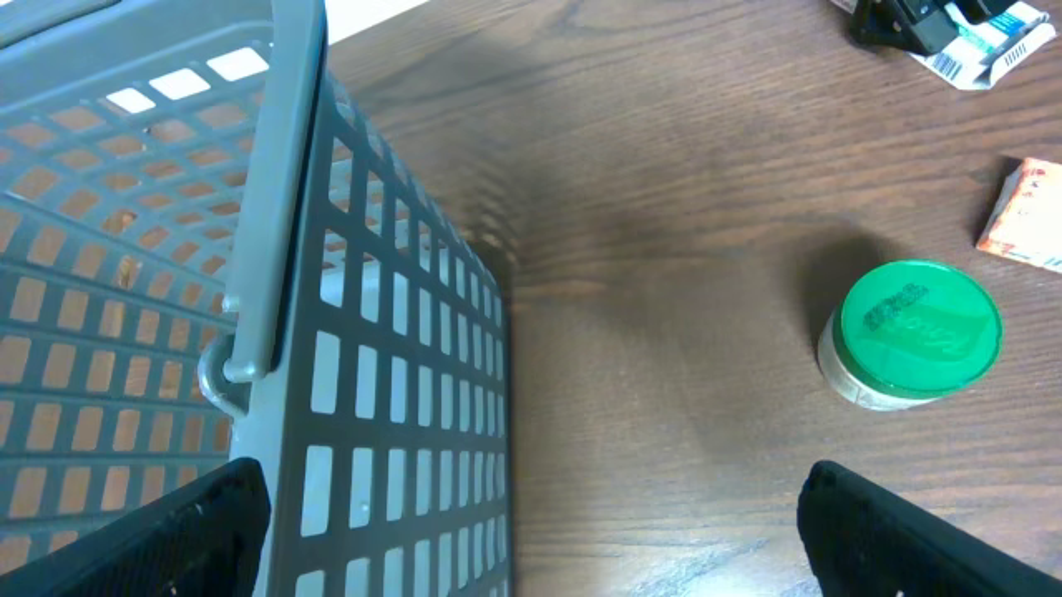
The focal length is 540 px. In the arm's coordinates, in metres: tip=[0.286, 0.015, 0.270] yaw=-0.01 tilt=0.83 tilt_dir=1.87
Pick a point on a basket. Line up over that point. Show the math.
Basket: pixel (253, 312)
Where the gripper would land: (671, 482)
Gap right in the image ~ -0.071 m
Gap up in the image ~ 0.039 m
Image right, in the arm's axes = (cos(yaw), sin(yaw)) = (cos(-0.01), sin(-0.01)) = (1.000, -0.010)
Image up, in the arm's axes = (-sin(yaw), cos(yaw)) = (0.010, 1.000)
Move = gap right * image right + gap up * image up = -0.071 * (1.000, -0.010) + 0.039 * (0.010, 1.000) = (-0.071, 0.040) m
New position = tip + move = (0.286, 0.015) + (-0.071, 0.040) = (0.215, 0.055) m
Length of the move = sqrt((-0.071)**2 + 0.040**2) = 0.081 m
Lined up before the move (within 0.02 m)? 0.081 >= 0.02, so no
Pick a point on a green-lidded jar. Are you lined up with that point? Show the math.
Green-lidded jar: pixel (913, 334)
Where the gripper would land: (671, 482)
Gap right in the image ~ 0.123 m
Gap up in the image ~ 0.066 m
Image right, in the arm's axes = (cos(yaw), sin(yaw)) = (cos(-0.01), sin(-0.01)) = (1.000, -0.010)
Image up, in the arm's axes = (-sin(yaw), cos(yaw)) = (0.010, 1.000)
Move = gap right * image right + gap up * image up = 0.123 * (1.000, -0.010) + 0.066 * (0.010, 1.000) = (0.124, 0.065) m
New position = tip + move = (0.286, 0.015) + (0.124, 0.065) = (0.410, 0.080) m
Length of the move = sqrt(0.124**2 + 0.065**2) = 0.140 m
Lined up (within 0.02 m)? 0.140 >= 0.02, so no
